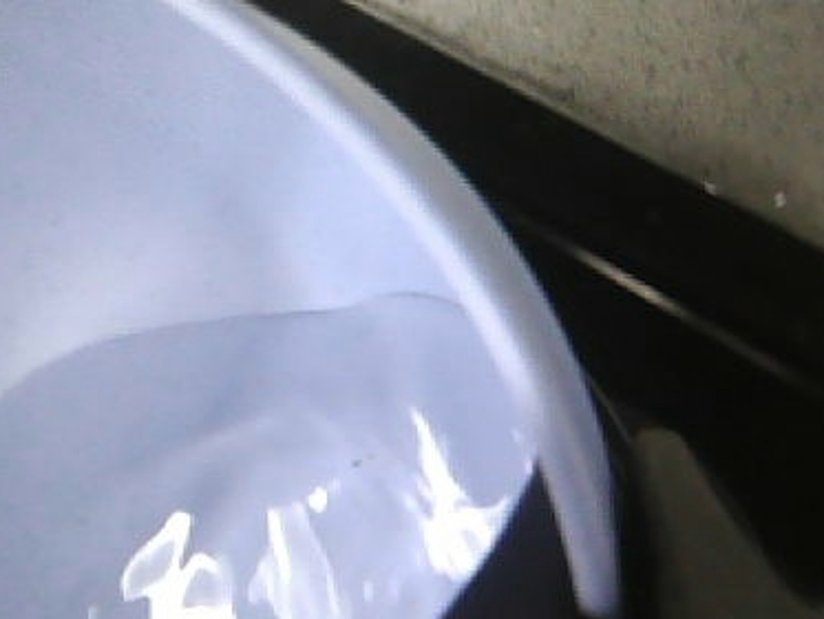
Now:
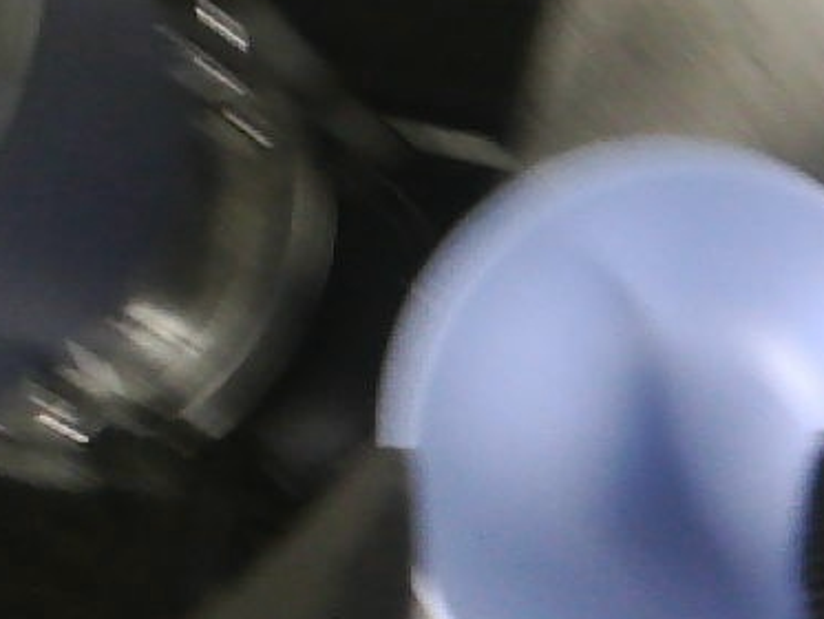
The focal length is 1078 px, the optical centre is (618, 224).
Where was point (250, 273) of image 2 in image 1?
out of view
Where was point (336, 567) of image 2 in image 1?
on the gripper
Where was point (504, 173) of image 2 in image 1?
out of view
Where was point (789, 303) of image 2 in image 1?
out of view
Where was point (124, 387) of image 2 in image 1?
out of view
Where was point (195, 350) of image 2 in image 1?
out of view
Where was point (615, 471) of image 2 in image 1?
out of view
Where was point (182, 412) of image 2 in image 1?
out of view
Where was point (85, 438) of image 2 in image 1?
out of view
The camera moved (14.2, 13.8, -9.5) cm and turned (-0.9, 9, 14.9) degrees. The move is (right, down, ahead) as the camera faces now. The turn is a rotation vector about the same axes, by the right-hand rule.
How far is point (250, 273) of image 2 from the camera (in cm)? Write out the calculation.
Match in image 1: out of view, so can't triangulate
Estimated depth ≈ 37.9 cm
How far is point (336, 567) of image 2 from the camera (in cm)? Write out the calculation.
Match in image 1: it moves with the camera, so can't triangulate
Estimated depth ≈ 10.3 cm
